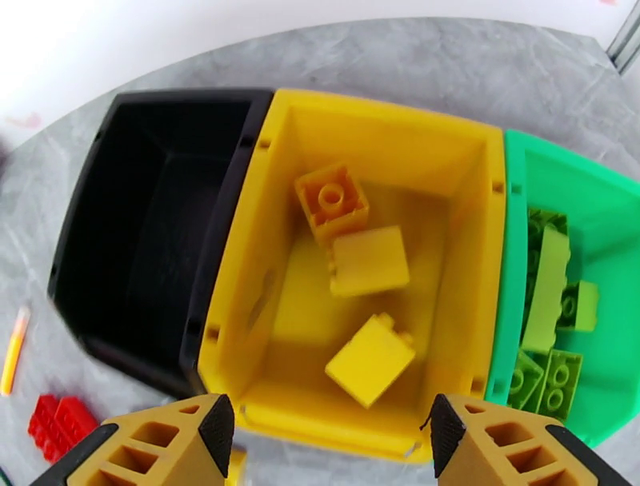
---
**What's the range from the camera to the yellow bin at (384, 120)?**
Around 0.155 metres

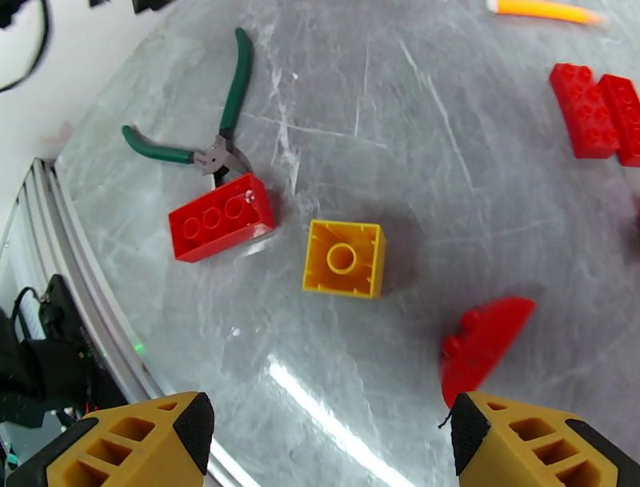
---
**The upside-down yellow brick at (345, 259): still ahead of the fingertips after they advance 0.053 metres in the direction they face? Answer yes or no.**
Yes

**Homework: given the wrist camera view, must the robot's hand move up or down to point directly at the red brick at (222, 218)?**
Up

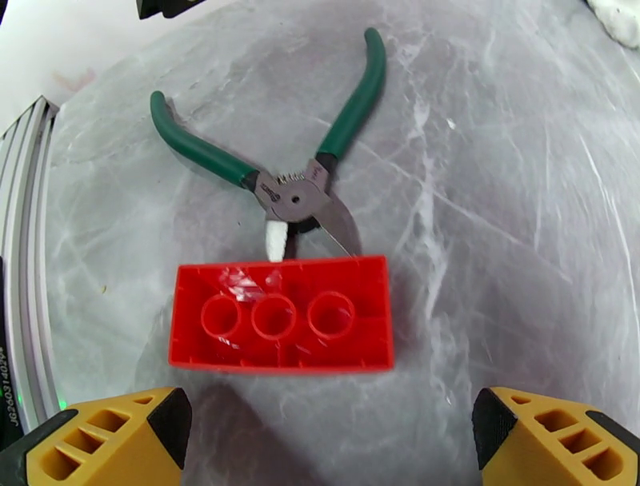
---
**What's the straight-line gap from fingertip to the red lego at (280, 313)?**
Around 0.034 metres

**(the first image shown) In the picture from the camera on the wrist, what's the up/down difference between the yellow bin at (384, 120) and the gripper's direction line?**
0.067 metres up

